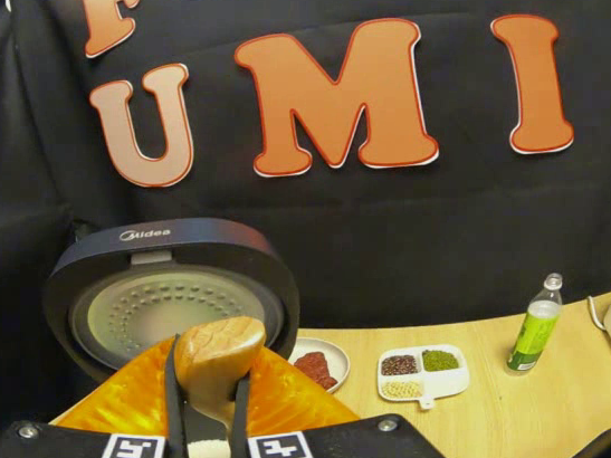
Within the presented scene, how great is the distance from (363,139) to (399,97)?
0.114 meters

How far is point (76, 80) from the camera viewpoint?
753 mm

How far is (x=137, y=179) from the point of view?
80.4cm

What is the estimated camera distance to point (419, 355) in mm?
618

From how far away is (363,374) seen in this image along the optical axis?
0.602m

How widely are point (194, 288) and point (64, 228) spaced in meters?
0.866

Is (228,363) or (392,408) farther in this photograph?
(392,408)

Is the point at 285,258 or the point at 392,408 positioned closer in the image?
the point at 392,408

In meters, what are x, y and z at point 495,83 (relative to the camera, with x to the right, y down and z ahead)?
(0.396, -0.287, 0.574)

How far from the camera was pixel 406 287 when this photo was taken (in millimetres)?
748

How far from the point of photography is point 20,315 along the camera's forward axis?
0.690 m

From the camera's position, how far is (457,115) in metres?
0.611

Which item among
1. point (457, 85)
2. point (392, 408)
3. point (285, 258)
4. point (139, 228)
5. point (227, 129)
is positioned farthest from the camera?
point (285, 258)

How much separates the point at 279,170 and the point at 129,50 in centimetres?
49.9

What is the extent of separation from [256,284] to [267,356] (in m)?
0.145

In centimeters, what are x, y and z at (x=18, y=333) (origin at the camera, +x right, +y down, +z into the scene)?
(-70.7, 35.5, 67.6)

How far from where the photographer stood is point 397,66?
23.37 inches

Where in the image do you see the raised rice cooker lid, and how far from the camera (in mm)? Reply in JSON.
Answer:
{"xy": [168, 294], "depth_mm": 268}
